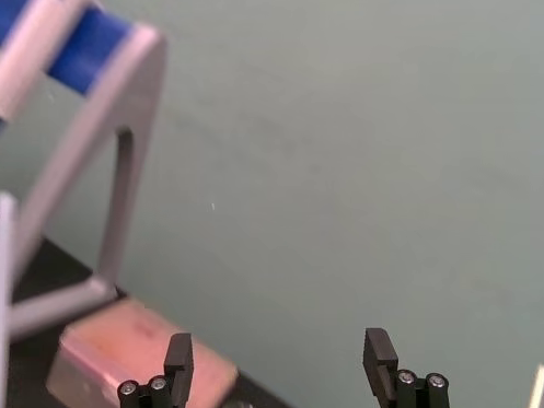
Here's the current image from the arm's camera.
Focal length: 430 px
In camera coordinates, the point at [217, 138] has a depth of 0.729 metres.
In camera coordinates, the point at [386, 288] has a depth of 0.672 metres.
In camera coordinates, the point at [476, 102] has a depth of 0.616 metres.
